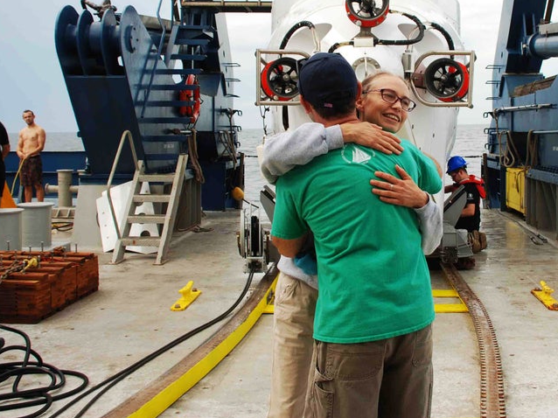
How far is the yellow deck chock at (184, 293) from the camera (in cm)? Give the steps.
Edge pixels: (171, 310), (195, 287)
True size ≈ 30.9 cm
Size in pixels = √((195 - 171)² + (310 - 287)²) = 33 px
Focal length ≈ 670 px
Distance from the camera = focal length · true size / size in pixels = 670 · 30.9 / 33 = 627.4 cm
